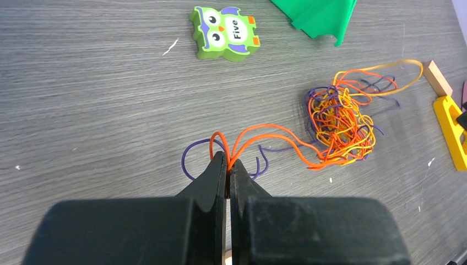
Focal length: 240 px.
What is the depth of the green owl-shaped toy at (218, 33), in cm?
26.0
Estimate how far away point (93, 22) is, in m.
0.210
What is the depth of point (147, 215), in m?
0.033
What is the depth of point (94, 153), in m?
0.193
